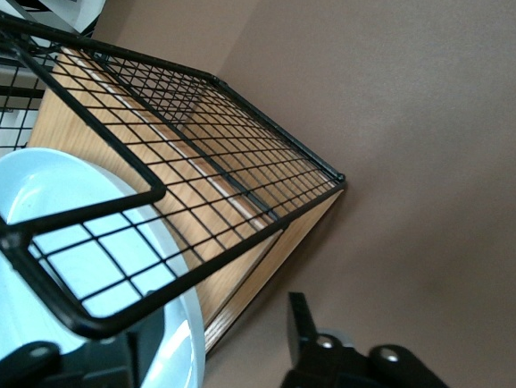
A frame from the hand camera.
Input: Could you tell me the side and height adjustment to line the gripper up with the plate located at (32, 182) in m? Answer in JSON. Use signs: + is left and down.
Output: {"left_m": 0.117, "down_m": -0.056}
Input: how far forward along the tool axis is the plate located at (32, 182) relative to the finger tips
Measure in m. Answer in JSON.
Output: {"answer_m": 0.046}
